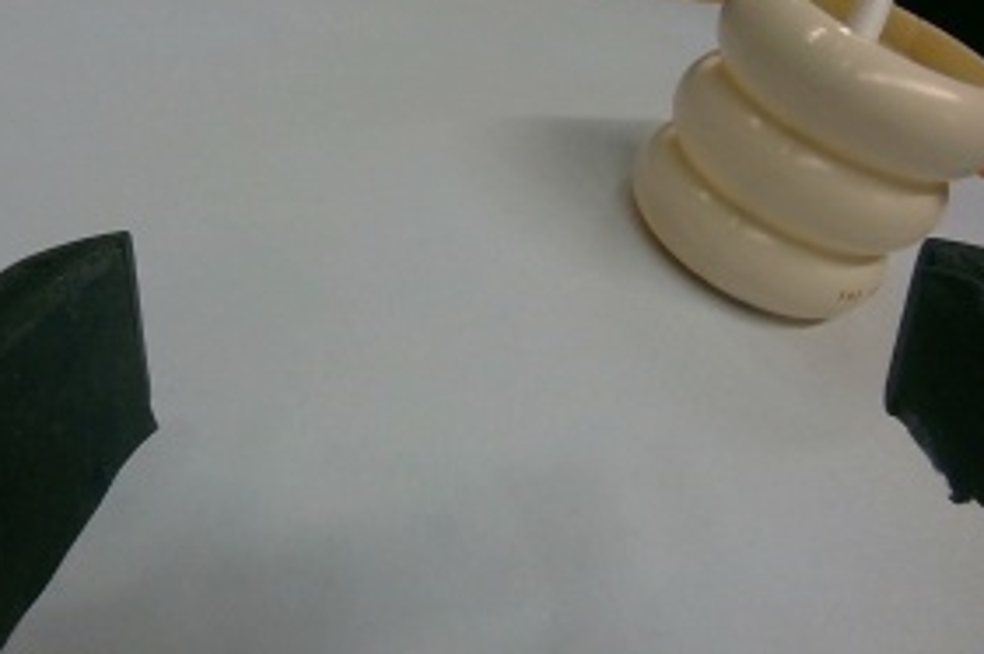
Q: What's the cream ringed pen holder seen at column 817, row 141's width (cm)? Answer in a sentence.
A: The width of the cream ringed pen holder seen at column 817, row 141 is 9.7 centimetres.
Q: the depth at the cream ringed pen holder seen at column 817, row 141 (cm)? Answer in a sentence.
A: The cream ringed pen holder seen at column 817, row 141 lies at roughly 24.1 centimetres from the camera.
